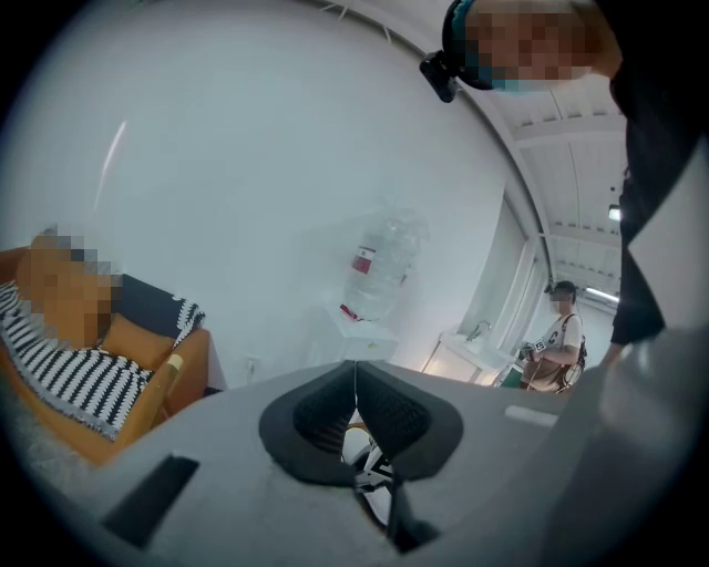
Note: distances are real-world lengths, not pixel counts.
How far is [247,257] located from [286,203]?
11.70 inches

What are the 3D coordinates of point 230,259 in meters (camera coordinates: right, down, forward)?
(-0.552, -0.095, 0.642)

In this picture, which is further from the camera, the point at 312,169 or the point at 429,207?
the point at 429,207

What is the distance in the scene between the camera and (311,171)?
2.204 ft

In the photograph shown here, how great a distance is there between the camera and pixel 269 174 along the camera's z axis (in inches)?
24.12

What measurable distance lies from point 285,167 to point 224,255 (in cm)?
47.3

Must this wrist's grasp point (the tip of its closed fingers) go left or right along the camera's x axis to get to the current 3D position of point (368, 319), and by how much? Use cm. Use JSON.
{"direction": "right", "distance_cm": 5.1}

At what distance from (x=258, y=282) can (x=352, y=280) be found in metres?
0.437

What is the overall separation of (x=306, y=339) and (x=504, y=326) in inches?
121.73

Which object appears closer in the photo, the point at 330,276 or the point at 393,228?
the point at 393,228

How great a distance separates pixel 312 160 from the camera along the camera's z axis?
659mm

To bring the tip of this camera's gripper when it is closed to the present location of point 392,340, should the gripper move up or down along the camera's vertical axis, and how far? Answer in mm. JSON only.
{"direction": "down", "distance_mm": 207}

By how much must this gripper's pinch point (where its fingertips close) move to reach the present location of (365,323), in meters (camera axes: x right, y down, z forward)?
(0.035, 0.137, 0.614)

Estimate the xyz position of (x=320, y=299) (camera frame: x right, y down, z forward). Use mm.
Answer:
(-176, 95, 839)

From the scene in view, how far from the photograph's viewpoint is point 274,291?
74.8cm

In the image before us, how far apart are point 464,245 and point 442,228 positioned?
1.006 ft

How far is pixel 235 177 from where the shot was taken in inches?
22.13

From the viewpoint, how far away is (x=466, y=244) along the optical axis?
1.163 meters

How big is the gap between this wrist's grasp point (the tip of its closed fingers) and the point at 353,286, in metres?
0.573

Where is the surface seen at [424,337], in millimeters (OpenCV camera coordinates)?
(544, 442, 1218)

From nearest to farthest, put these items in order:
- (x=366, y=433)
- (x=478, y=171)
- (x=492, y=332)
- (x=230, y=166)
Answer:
1. (x=366, y=433)
2. (x=230, y=166)
3. (x=478, y=171)
4. (x=492, y=332)

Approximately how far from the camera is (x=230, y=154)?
0.524 meters

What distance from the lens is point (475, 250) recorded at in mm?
1236

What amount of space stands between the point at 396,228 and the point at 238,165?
73.7 cm

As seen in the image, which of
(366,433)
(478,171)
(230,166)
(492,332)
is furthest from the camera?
(492,332)

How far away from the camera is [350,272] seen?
2.356 feet

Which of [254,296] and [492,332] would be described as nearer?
[254,296]
